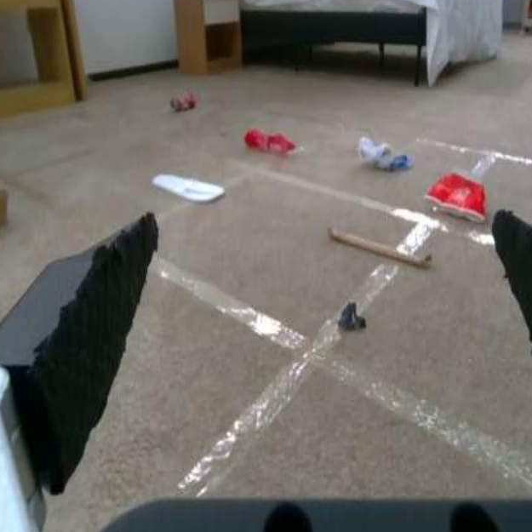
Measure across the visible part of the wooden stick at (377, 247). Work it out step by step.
Real size ≈ 24.7 cm
Edge pixels: (329, 234), (431, 263)
Apparent size = √((431 − 329)² + (263 − 234)²) = 106 px
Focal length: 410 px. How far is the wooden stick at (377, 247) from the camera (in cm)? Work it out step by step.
Depth = focal length × real size / apparent size = 410 × 24.7 / 106 = 95.5 cm
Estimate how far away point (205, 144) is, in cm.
170.0
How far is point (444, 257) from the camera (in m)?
0.945
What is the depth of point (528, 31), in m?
5.425
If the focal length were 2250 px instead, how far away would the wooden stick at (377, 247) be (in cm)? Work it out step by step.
Depth = focal length × real size / apparent size = 2250 × 24.7 / 106 = 524.3 cm
